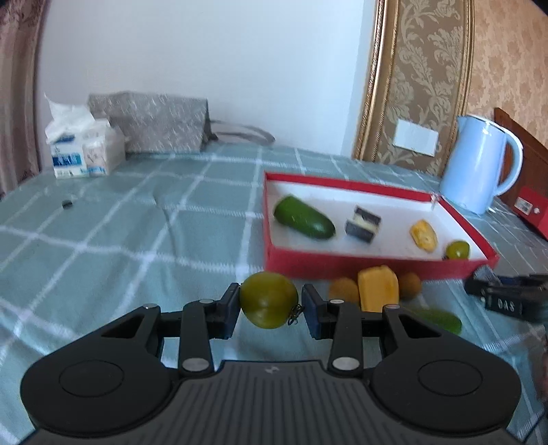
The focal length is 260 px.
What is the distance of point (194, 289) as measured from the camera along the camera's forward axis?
20.1 cm

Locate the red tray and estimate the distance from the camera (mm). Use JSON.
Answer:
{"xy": [342, 265], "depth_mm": 219}

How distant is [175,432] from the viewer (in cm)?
3.6

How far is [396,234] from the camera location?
1.045 ft

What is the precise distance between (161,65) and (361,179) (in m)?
0.701

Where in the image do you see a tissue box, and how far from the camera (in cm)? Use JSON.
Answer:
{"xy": [82, 154], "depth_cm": 34.5}

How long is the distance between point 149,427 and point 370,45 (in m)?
0.841

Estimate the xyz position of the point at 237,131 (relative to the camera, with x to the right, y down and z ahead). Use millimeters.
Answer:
(-83, -240, 608)

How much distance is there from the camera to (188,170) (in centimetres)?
42.4

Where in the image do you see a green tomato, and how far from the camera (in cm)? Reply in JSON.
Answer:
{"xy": [269, 300], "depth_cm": 12.8}

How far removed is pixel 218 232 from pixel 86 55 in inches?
36.31

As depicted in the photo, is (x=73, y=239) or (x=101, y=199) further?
(x=101, y=199)

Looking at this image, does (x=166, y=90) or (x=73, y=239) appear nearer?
(x=73, y=239)

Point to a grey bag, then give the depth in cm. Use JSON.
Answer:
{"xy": [154, 124], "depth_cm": 46.5}

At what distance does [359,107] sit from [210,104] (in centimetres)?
45.9

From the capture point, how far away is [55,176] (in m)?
0.357

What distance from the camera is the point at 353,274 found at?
0.226m

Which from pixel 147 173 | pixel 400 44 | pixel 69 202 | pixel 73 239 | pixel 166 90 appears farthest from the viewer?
pixel 166 90

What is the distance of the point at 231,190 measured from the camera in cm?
38.1

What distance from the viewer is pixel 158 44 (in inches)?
23.93

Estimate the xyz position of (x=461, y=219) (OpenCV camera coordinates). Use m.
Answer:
(0.306, -0.013, 0.328)
